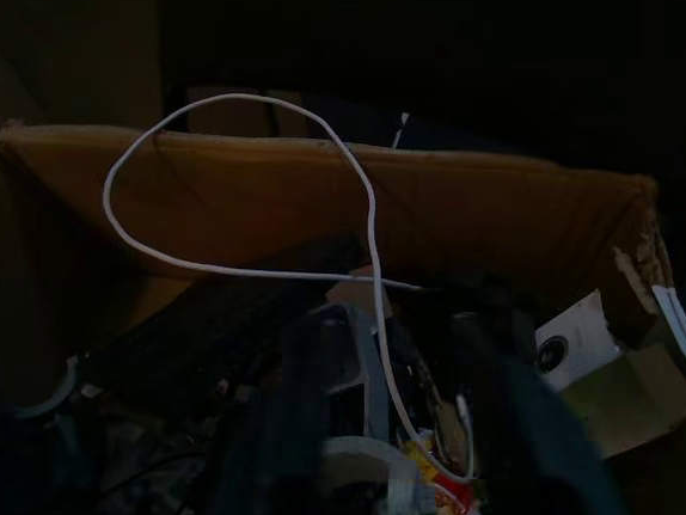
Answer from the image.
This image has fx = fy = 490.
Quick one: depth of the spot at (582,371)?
10.0 inches
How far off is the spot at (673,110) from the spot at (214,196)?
10.3 inches
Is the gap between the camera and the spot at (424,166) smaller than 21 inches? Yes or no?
yes
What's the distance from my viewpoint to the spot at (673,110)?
9.4 inches
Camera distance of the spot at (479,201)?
10.9 inches
